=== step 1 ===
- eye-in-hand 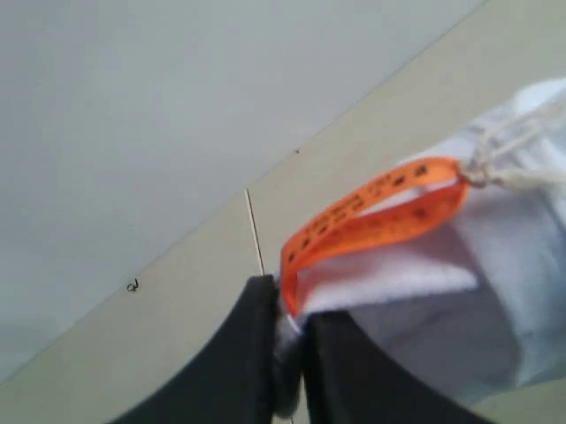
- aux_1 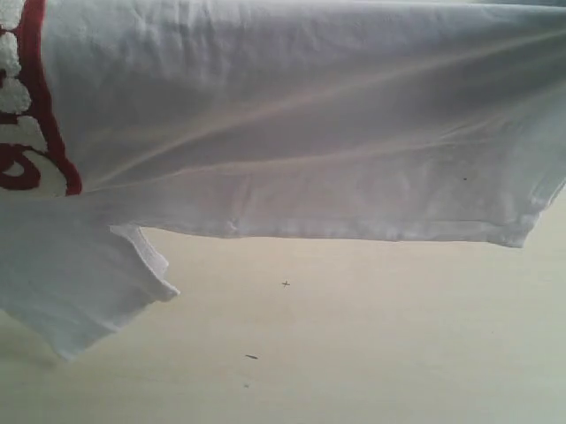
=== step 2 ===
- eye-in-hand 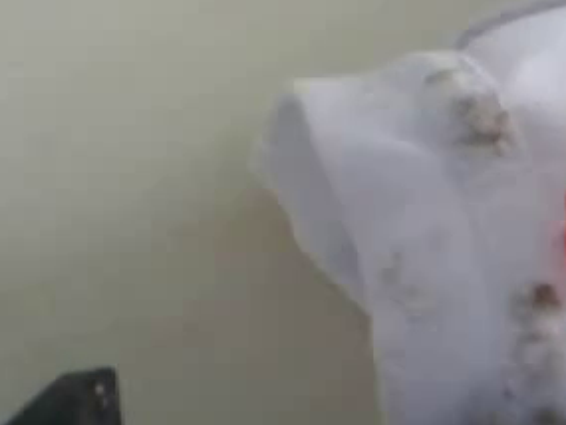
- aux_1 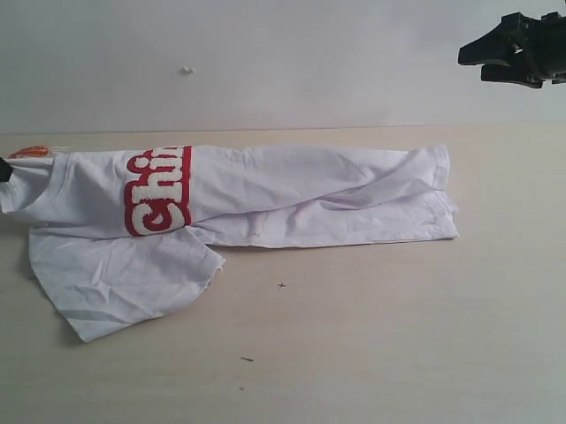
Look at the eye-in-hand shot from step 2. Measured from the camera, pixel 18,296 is 223 millimeters away.
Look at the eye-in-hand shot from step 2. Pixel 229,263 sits 228 millimeters from the camera.
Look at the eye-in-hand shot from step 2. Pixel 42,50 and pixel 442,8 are 98 millimeters apart.
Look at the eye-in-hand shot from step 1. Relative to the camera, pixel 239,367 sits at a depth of 74 millimeters.
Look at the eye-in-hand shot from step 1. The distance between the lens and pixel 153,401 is 64 millimeters.
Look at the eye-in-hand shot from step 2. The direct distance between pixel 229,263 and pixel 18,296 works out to 47 millimeters.
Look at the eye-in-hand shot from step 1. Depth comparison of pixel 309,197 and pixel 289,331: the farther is pixel 309,197.
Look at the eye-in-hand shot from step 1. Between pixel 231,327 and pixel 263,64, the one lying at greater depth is pixel 263,64.
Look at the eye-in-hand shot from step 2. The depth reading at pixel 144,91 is 234 millimeters.
